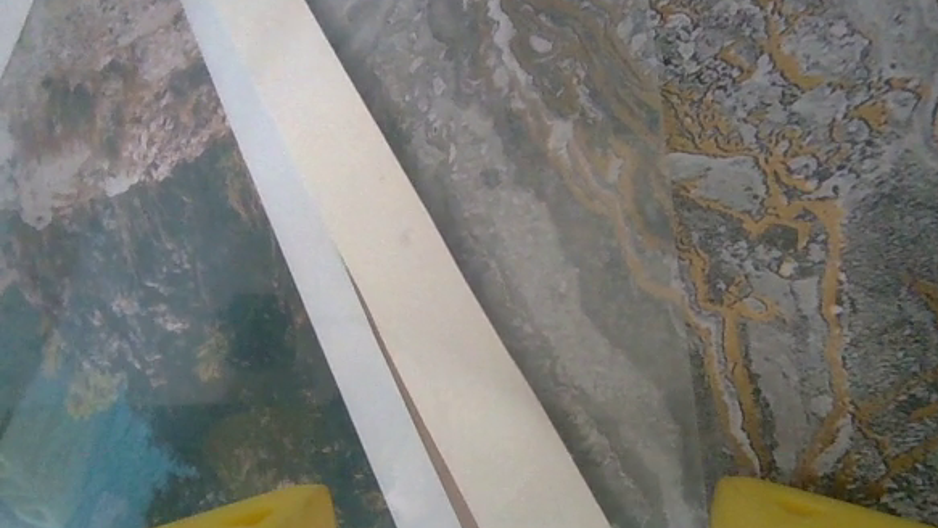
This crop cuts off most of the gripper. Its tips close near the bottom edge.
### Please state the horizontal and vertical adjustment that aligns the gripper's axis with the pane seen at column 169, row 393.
4.0 in to the left, 1.4 in down

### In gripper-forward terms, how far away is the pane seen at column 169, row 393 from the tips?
~3.1 in

